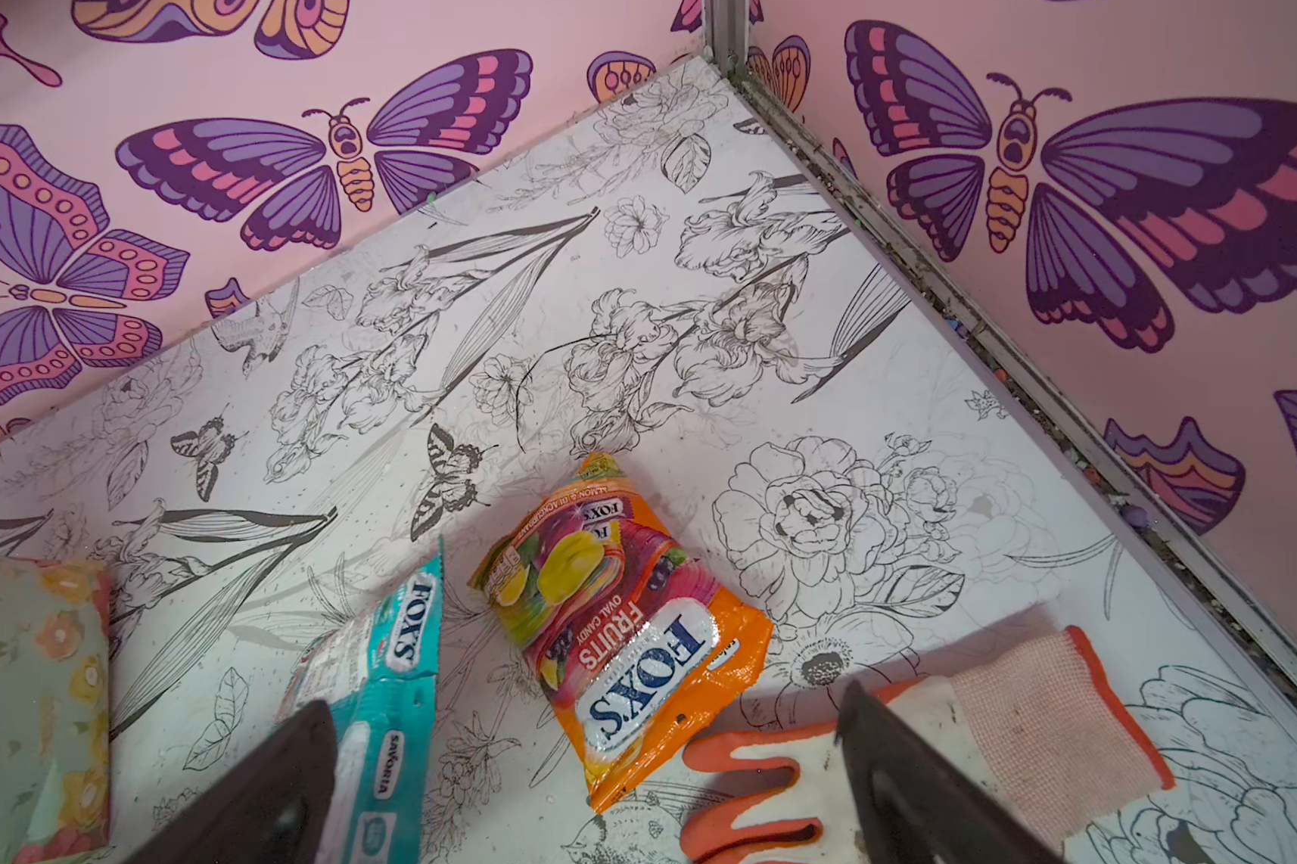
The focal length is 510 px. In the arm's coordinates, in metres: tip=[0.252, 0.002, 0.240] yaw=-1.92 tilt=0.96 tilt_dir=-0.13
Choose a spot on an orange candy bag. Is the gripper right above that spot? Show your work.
Orange candy bag: at (628, 623)
Where the gripper would land: (699, 713)
Offset right in the image ≈ -0.032 m
Offset up in the image ≈ 0.042 m
Image right, in the arm's axes = (cos(yaw), sin(yaw)) = (cos(-1.92), sin(-1.92)) = (-0.342, -0.940)
Image up, in the arm's axes = (-sin(yaw), cos(yaw)) = (0.940, -0.342)
Move = offset right * image right + offset up * image up = -0.032 * (-0.342, -0.940) + 0.042 * (0.940, -0.342) = (0.050, 0.016) m
Goal = tip + move = (0.252, 0.002) + (0.050, 0.016) = (0.302, 0.018) m
Distance to move = sqrt(0.050^2 + 0.016^2) = 0.052 m
Lined up (within 0.02 m)? 0.052 >= 0.02, so no
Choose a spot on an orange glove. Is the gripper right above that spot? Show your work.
Orange glove: at (975, 750)
Where the gripper would land: (699, 713)
Offset right in the image ≈ 0.127 m
Offset up in the image ≈ -0.015 m
Image right, in the arm's axes = (cos(yaw), sin(yaw)) = (cos(-1.92), sin(-1.92)) = (-0.342, -0.940)
Image up, in the arm's axes = (-sin(yaw), cos(yaw)) = (0.940, -0.342)
Move = offset right * image right + offset up * image up = 0.127 * (-0.342, -0.940) + (-0.015) * (0.940, -0.342) = (-0.058, -0.114) m
Goal = tip + move = (0.252, 0.002) + (-0.058, -0.114) = (0.194, -0.112) m
Distance to move = sqrt((-0.058)^2 + (-0.114)^2) = 0.128 m
Lined up (within 0.02 m)? 0.128 >= 0.02, so no
